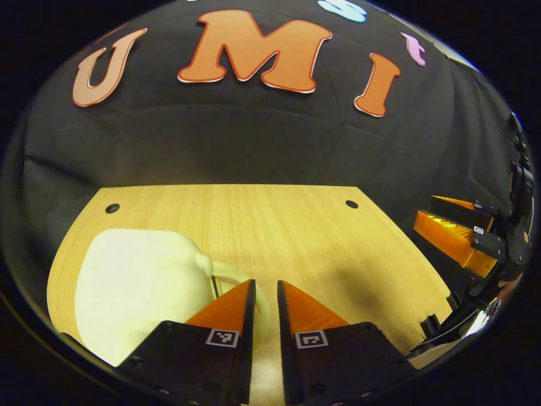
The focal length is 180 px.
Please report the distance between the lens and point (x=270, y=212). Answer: approximately 55.2cm
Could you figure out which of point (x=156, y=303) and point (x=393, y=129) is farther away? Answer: point (x=393, y=129)
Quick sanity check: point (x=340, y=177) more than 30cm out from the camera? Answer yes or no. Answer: yes
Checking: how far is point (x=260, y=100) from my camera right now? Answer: approximately 40.9cm
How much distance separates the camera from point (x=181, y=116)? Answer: approximately 39.0cm
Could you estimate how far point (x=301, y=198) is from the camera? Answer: approximately 63.9cm
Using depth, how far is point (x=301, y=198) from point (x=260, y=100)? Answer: approximately 39.6cm
